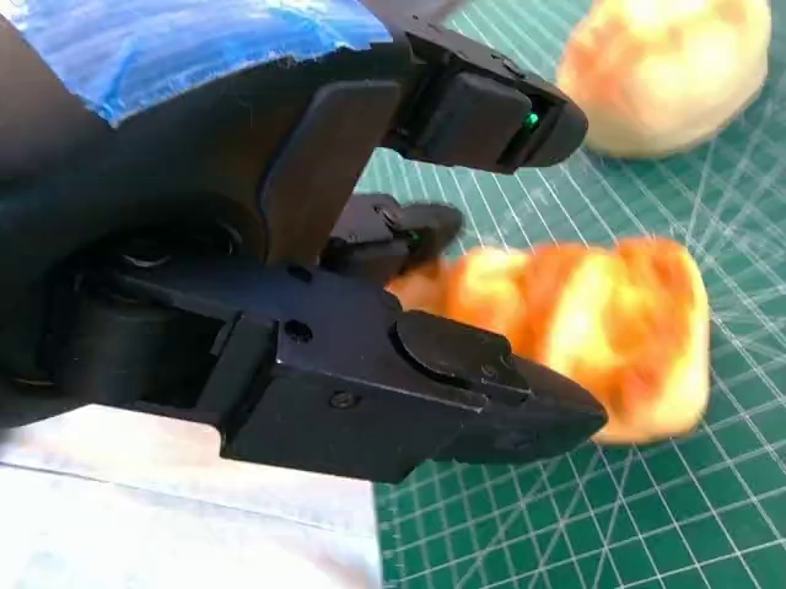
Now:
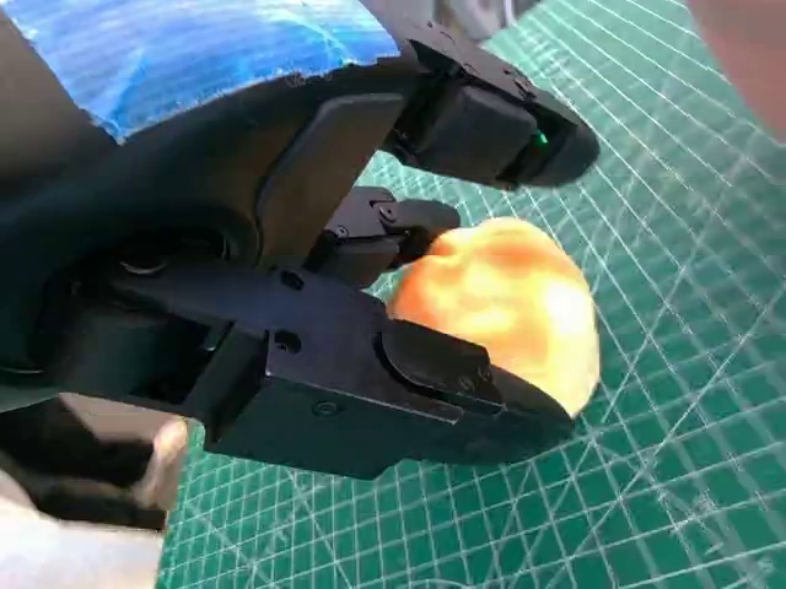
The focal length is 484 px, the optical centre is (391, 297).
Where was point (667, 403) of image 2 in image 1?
out of view
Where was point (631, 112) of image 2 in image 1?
out of view
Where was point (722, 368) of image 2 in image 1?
out of view
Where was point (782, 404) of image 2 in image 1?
out of view
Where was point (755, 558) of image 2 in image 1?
out of view
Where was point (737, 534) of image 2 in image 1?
out of view
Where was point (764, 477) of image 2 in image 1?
out of view
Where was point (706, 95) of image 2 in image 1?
out of view
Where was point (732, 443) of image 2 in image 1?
out of view
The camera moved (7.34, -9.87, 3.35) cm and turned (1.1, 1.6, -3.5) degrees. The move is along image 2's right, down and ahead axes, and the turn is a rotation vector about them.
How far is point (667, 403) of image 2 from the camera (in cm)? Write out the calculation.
Match in image 1: out of view, so can't triangulate
Depth: about 13.4 cm
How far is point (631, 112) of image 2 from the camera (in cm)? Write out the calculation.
Match in image 1: out of view, so can't triangulate
Depth: about 20.8 cm
